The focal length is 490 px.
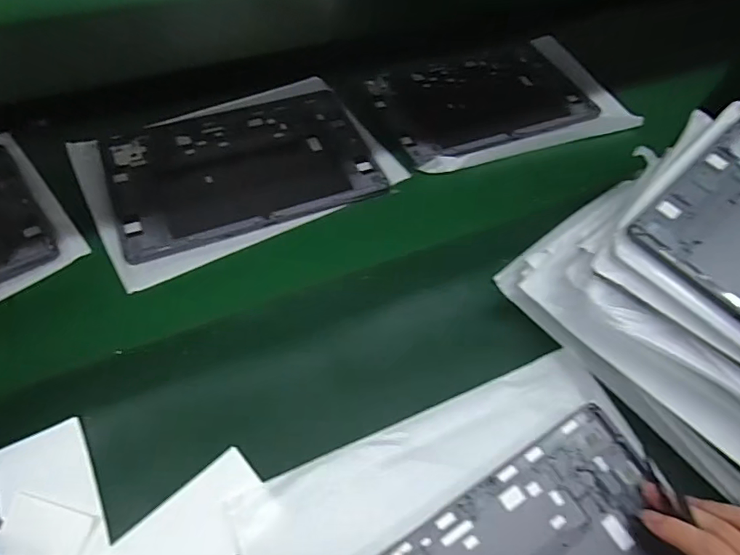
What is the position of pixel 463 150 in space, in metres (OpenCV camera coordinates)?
(0.101, -0.139, 0.529)

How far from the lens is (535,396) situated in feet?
1.244

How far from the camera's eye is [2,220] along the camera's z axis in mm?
435

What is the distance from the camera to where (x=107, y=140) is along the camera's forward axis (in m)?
0.495

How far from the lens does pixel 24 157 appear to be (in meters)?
0.481

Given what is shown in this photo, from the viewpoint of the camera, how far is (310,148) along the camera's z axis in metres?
0.521

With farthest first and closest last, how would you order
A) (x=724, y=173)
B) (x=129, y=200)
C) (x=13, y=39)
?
(x=13, y=39), (x=129, y=200), (x=724, y=173)

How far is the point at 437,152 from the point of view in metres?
0.523

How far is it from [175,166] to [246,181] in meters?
0.073

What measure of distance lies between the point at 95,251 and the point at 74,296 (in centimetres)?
4.6

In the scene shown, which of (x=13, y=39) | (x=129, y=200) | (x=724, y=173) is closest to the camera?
(x=724, y=173)

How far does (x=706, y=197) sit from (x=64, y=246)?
0.521m

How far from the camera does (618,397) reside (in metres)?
0.380

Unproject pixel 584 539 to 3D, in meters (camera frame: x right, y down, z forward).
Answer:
(0.144, 0.176, 0.327)

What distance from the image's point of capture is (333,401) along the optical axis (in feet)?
1.383

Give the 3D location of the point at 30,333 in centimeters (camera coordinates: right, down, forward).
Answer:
(-26.5, 4.3, 38.0)

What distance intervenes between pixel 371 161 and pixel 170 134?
213 mm

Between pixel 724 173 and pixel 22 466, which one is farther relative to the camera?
pixel 724 173

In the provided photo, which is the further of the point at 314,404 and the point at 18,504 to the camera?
the point at 314,404

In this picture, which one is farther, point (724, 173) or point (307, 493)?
point (724, 173)

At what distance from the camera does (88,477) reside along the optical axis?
0.324m

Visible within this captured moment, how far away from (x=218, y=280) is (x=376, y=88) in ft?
1.019

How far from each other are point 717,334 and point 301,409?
31.1 centimetres
